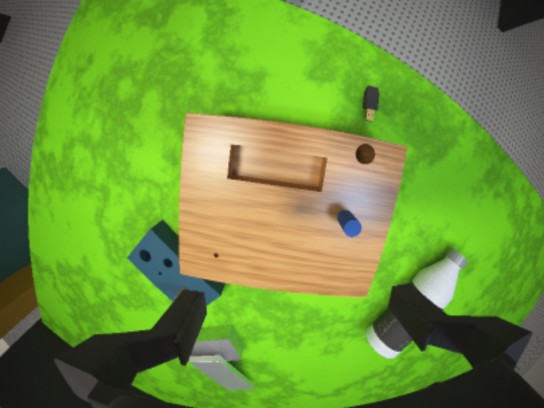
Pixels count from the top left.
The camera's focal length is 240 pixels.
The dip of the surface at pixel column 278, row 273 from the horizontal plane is 0°.
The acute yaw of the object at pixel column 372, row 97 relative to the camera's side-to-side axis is 83°.
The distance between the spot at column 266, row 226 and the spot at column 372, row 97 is 17 cm.
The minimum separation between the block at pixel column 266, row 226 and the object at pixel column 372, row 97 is 2 cm.
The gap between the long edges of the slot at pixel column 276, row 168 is 3 cm.
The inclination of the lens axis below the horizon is 74°.
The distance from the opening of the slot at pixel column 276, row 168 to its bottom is 2 cm.
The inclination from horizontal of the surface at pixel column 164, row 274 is 1°.
